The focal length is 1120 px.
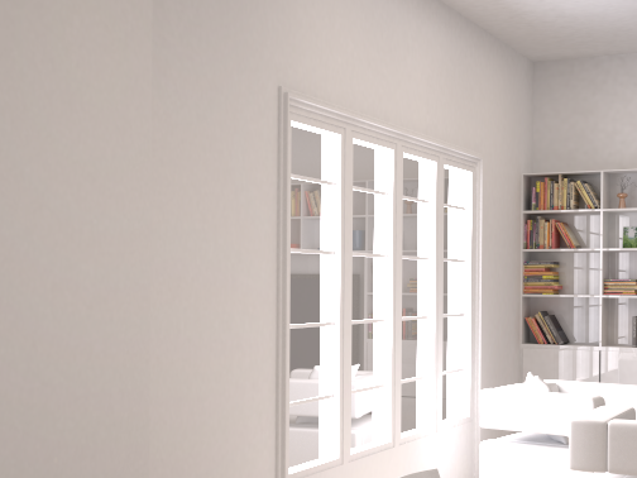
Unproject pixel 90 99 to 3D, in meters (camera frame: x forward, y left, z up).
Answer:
(4.00, 0.82, 0.50)

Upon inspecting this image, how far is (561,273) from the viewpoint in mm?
9939

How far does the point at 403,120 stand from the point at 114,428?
12.3 feet

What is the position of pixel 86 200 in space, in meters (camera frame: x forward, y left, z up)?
(3.97, 0.83, 0.14)

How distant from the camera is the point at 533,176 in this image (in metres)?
9.98

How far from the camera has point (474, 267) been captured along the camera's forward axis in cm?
864

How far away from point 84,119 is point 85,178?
8.3 inches

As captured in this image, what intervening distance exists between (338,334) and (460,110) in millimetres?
2617

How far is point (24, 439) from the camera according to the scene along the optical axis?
11.9 ft

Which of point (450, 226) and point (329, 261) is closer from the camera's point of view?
point (329, 261)

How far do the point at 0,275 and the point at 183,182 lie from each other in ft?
4.81

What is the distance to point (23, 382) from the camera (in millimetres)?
3636

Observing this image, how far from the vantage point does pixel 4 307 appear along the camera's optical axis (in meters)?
3.56

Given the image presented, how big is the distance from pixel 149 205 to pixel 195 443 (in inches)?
48.0

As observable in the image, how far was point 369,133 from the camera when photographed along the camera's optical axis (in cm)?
680

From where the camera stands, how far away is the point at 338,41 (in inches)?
252

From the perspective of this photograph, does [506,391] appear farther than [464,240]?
No

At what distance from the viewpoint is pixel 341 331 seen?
6.42 meters

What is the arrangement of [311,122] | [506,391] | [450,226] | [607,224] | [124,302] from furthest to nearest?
[607,224] > [450,226] > [506,391] > [311,122] > [124,302]

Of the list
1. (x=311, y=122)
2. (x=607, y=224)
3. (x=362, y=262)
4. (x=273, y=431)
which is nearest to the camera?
(x=273, y=431)

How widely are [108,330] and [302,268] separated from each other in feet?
6.95

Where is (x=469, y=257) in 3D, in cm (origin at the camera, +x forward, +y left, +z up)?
(859, -113, -14)

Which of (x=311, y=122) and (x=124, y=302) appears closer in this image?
(x=124, y=302)
